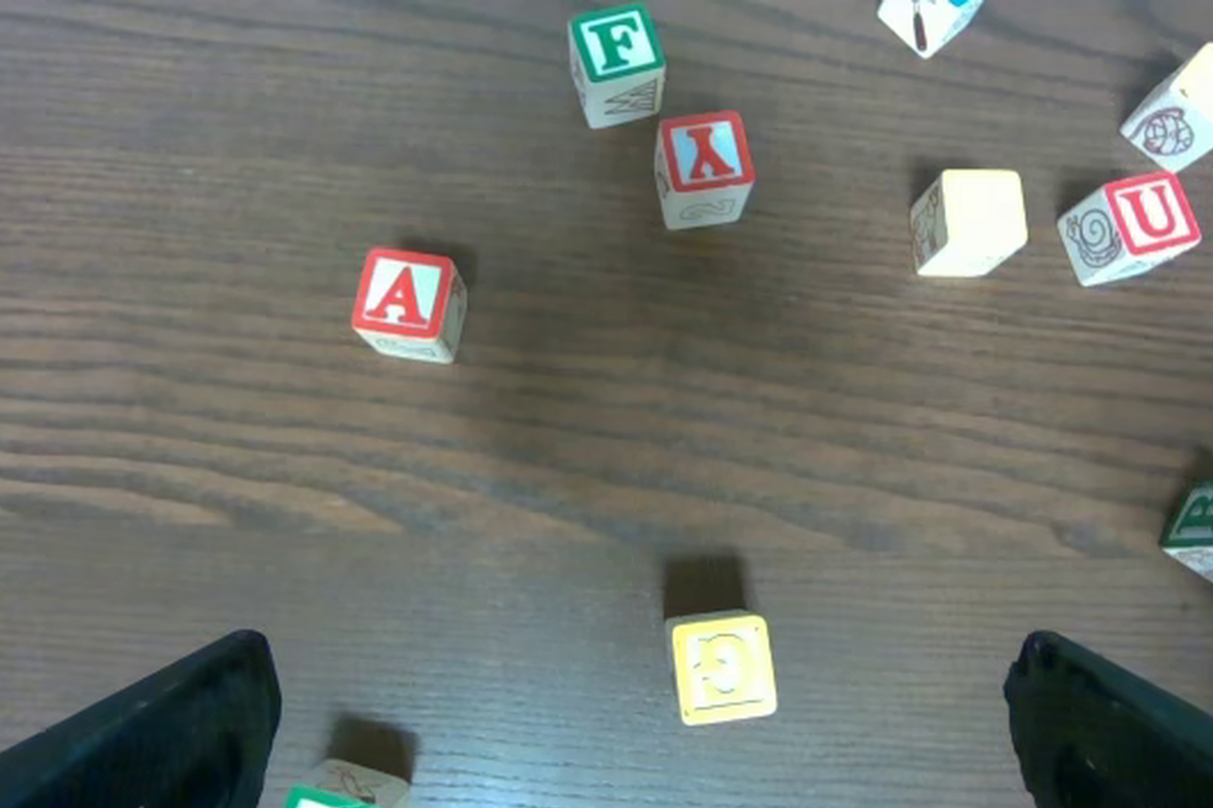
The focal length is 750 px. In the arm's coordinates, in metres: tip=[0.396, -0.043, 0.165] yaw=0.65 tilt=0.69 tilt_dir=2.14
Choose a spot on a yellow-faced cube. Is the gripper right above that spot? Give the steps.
Yellow-faced cube: at (715, 642)
Spot straight below the gripper: (599, 620)
Error right in the image: about 0.036 m
Error up in the image: about -0.004 m
Image right, in the arm's axes = (cos(yaw), sin(yaw)) = (cos(0.65), sin(0.65)) = (0.796, 0.605)
Image up, in the arm's axes = (-sin(yaw), cos(yaw)) = (-0.605, 0.796)
Move = error right * image right + error up * image up = 0.036 * (0.796, 0.605) + (-0.004) * (-0.605, 0.796) = (0.031, 0.019) m
Target = tip + move = (0.396, -0.043) + (0.031, 0.019) = (0.427, -0.024) m
Distance to move = sqrt(0.031^2 + 0.019^2) = 0.036 m
Lined up (within 0.02 m)? 0.036 >= 0.02, so no
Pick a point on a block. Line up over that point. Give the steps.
Block: at (1204, 101)
Spot straight below the gripper: (599, 620)
Error right in the image: about 0.225 m
Error up in the image: about 0.194 m
Image right, in the arm's axes = (cos(yaw), sin(yaw)) = (cos(0.65), sin(0.65)) = (0.796, 0.605)
Image up, in the arm's axes = (-sin(yaw), cos(yaw)) = (-0.605, 0.796)
Move = error right * image right + error up * image up = 0.225 * (0.796, 0.605) + 0.194 * (-0.605, 0.796) = (0.062, 0.291) m
Target = tip + move = (0.396, -0.043) + (0.062, 0.291) = (0.458, 0.248) m
Distance to move = sqrt(0.062^2 + 0.291^2) = 0.298 m
Lined up already (within 0.02 m)? 0.298 >= 0.02, so no
